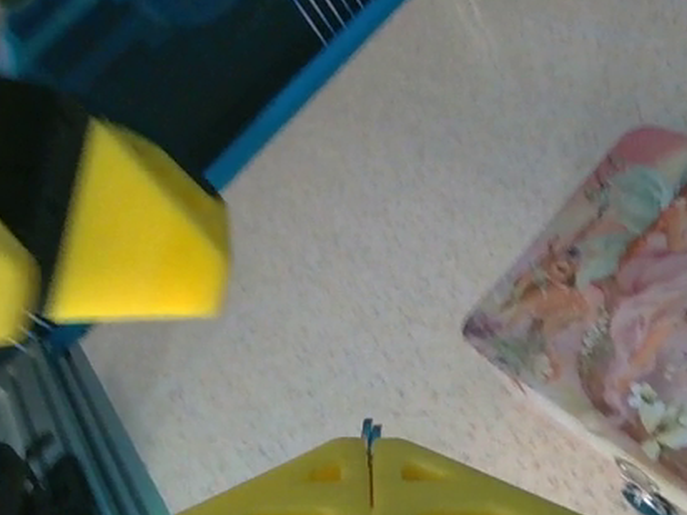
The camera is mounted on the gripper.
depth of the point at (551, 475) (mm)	391
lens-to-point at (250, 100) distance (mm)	850
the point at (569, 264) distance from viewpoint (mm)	364
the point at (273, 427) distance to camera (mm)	526
